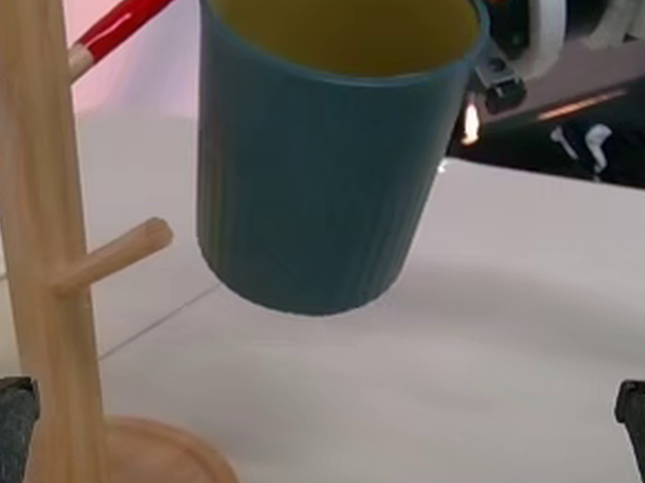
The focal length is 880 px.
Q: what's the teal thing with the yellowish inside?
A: a mug or cup
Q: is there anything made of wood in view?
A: Yes, there's a wooden stand on the left.
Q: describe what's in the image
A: A teal cup with a yellowish interior is held up above a white surface, next to a wooden stand with pegs.
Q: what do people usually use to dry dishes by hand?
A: a dish towel
Q: depth of the short peg located at (109, 255)
A: 252 mm
